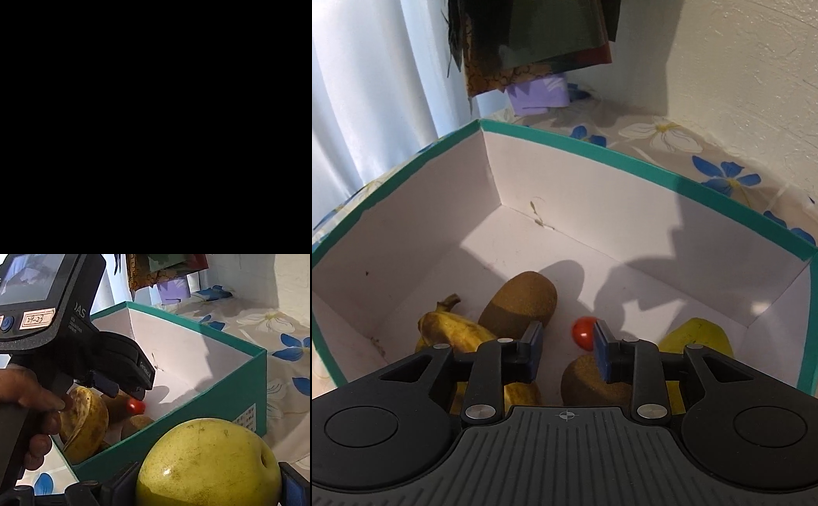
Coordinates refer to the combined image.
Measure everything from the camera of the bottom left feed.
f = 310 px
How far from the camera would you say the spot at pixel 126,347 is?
23.1 centimetres
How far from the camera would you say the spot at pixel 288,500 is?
10.3 centimetres
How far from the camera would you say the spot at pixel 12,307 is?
18.7 centimetres
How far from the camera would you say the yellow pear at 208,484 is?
9.9 centimetres
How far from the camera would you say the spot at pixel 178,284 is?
53.8 centimetres
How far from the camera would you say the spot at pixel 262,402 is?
30.7 centimetres
